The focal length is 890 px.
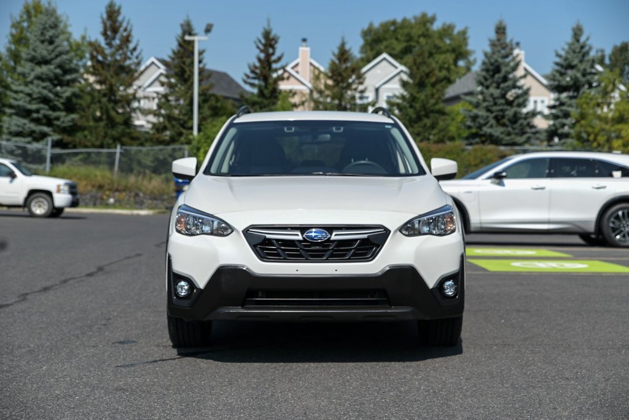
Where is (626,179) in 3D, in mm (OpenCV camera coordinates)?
(5489, -535, 15617)

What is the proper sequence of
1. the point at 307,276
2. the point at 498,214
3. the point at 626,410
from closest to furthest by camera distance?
the point at 626,410 → the point at 307,276 → the point at 498,214

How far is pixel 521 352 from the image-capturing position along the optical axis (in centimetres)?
613

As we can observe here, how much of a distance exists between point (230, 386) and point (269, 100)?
201ft

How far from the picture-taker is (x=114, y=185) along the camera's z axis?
1357 inches

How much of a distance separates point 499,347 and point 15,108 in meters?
49.5

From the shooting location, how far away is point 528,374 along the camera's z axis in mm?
5422

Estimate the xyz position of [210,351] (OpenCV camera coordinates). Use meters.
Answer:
(-0.72, 0.98, 6.16)

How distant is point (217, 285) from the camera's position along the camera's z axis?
5.50 m

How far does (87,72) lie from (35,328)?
57267mm

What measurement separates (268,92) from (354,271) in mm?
60936

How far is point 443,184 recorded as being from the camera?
1581 cm

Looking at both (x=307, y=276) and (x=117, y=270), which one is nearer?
(x=307, y=276)

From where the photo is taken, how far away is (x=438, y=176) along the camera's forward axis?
6980 mm

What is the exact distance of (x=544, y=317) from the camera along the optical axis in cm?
773

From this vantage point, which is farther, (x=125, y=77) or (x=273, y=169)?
(x=125, y=77)

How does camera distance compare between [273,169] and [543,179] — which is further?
[543,179]

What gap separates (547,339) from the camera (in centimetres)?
664

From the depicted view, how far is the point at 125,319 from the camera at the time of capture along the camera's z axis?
24.5ft

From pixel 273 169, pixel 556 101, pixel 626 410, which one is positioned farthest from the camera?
pixel 556 101

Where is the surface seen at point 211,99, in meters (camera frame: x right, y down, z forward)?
(-7.43, -7.96, 64.06)

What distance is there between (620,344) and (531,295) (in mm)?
2779

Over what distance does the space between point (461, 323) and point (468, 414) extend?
1.63 m
